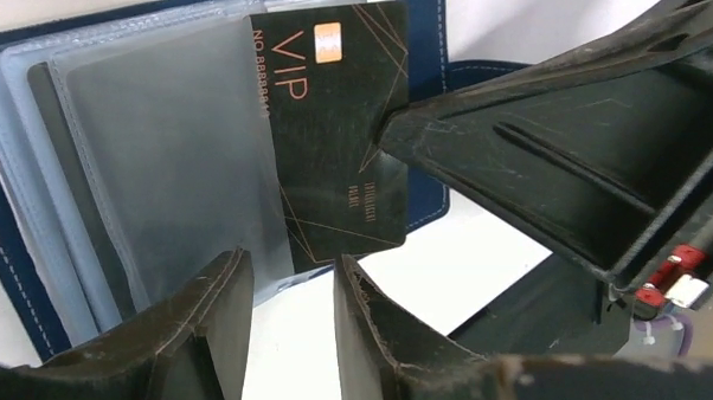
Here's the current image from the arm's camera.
Q: quick one: gripper goes right, does it move away from the black card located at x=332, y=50? Return a boolean.
A: False
Q: If the gripper were moved 20 mm forward, would its fingertips pass beyond the black card? Return a boolean.
A: False
